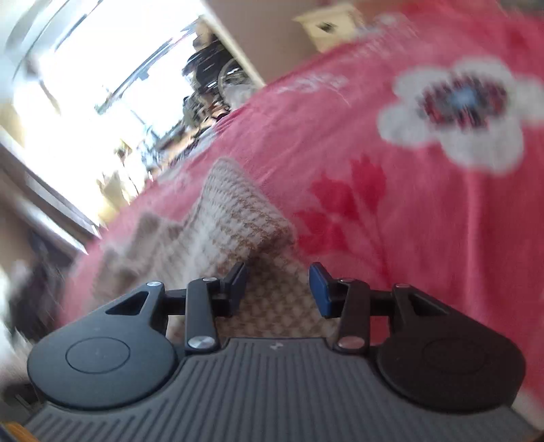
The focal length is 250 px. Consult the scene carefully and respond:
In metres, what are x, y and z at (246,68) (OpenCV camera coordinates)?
(-0.192, -0.915, 1.437)

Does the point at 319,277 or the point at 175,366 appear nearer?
the point at 175,366

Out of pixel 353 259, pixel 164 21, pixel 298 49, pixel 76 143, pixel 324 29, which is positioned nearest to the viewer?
pixel 353 259

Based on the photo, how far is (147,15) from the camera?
2.08 m

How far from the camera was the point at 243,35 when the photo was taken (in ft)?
3.80

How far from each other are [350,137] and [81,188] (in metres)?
2.15

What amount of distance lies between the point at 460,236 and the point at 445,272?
32mm

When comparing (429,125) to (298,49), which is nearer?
(429,125)

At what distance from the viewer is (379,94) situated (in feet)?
1.07

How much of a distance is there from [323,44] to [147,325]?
1.37 meters

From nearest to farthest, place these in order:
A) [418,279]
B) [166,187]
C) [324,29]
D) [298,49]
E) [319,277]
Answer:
[319,277] < [418,279] < [166,187] < [324,29] < [298,49]

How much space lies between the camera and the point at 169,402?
3.8 cm

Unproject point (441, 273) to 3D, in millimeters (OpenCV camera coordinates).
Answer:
(116, 43, 149)

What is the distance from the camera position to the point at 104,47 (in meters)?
2.11

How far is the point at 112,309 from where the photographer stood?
67 millimetres

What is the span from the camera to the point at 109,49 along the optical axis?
2162 millimetres

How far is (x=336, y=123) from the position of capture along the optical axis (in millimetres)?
344

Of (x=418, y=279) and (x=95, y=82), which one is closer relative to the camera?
(x=418, y=279)

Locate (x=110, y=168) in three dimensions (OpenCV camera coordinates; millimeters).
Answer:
(-1529, -405, 1962)

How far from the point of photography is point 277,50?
1.24m

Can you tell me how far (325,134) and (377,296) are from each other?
0.30m

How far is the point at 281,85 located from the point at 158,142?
114.53 inches

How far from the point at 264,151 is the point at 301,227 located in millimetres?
195
